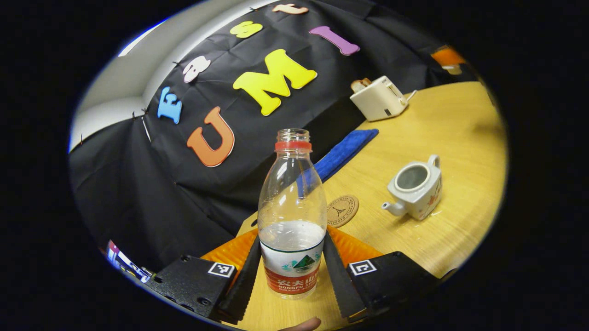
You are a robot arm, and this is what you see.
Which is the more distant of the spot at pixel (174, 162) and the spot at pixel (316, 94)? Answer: The spot at pixel (174, 162) is the more distant one.
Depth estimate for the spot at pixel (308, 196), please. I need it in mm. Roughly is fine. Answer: Somewhere near 100 mm.
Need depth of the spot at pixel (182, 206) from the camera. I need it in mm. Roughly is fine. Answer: Its depth is about 597 mm.
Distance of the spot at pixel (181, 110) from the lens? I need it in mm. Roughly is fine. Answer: Its depth is about 624 mm.
